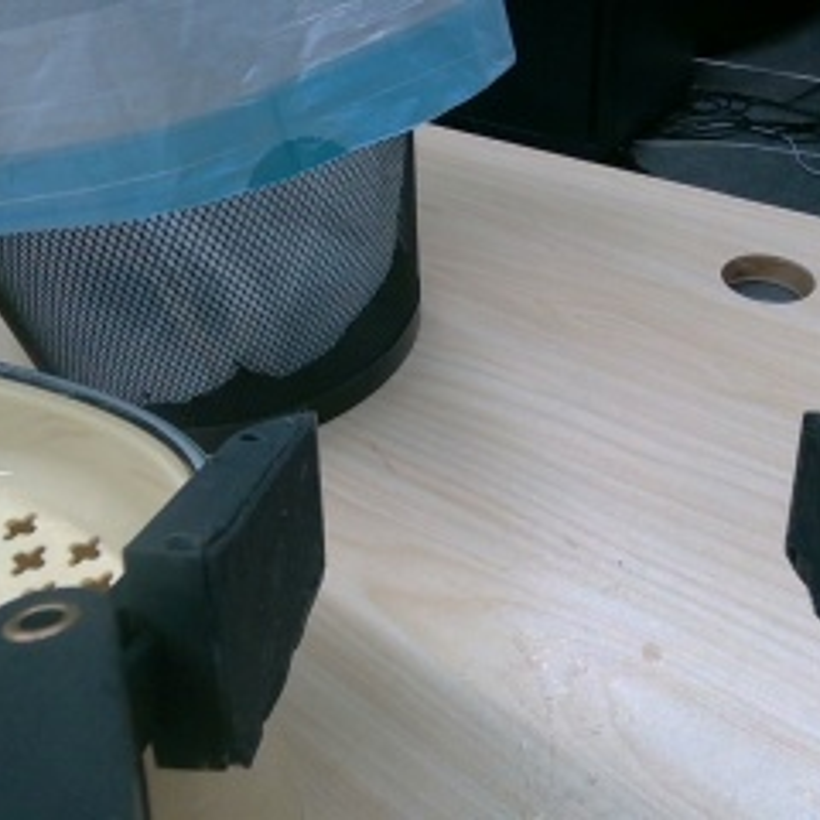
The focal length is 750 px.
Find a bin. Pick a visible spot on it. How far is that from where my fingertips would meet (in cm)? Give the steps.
Where the fingertips would meet: at (549, 452), depth ≈ 11.2 cm
Bin: at (230, 298), depth ≈ 29.5 cm
Ahead = object depth − fingertip depth = 29.5 − 11.2 = 18.3 cm
Right of the fingertips ≈ -11.2 cm
Down from the fingertips ≈ -5.0 cm
Distance = √(ahead² + right² + down²) = √(18.3² + (-11.2)² + (-5.0)²) = 22.0 cm
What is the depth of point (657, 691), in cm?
23.4
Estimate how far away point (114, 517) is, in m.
0.158
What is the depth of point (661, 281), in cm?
40.9
